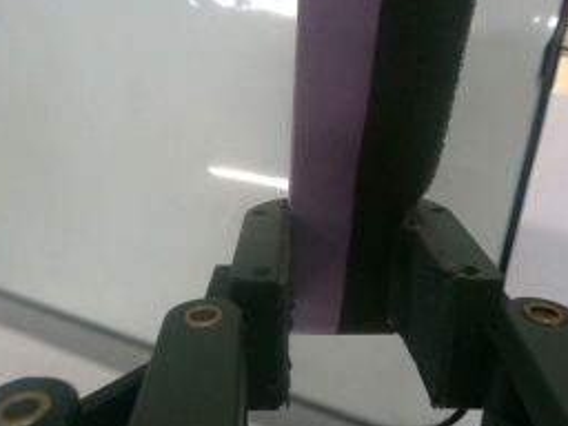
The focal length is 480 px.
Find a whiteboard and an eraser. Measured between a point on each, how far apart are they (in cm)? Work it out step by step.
Whiteboard: at (54, 100), depth: about 22.4 cm
Eraser: at (387, 112), depth: about 8.3 cm
Gap in the image plane: about 13.4 cm
Depth gap = 22.4 - 8.3 = 14.1 cm
Distance = sqrt(gap in the image plane^2 + depth gap^2) = sqrt(13.4^2 + 14.1^2) = 19.5 cm
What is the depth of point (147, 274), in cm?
21.4
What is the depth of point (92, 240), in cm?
22.3
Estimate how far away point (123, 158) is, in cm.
21.4
